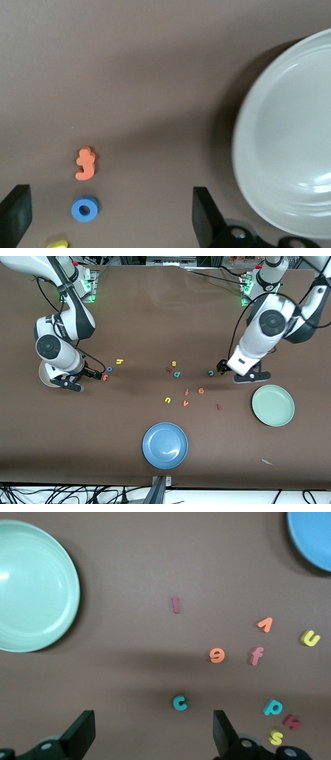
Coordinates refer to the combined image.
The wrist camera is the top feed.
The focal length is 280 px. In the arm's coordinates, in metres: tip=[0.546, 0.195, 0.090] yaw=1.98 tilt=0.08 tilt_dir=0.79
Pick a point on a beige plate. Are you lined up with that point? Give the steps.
Beige plate: at (301, 134)
Spot straight below the gripper: (117, 139)
Error right in the image ≈ 0.174 m
Error up in the image ≈ 0.001 m
Image right, in the arm's axes = (cos(yaw), sin(yaw)) = (cos(1.98), sin(1.98)) = (-0.398, 0.917)
Image up, in the arm's axes = (-sin(yaw), cos(yaw)) = (-0.917, -0.398)
Move = error right × image right + error up × image up = 0.174 × (-0.398, 0.917) + 0.001 × (-0.917, -0.398) = (-0.070, 0.159) m
New position = tip + move = (0.546, 0.195) + (-0.070, 0.159) = (0.476, 0.354) m
Length of the move = √((-0.070)² + 0.159²) = 0.174 m
Lined up (within 0.02 m)? 0.174 ≥ 0.02, so no
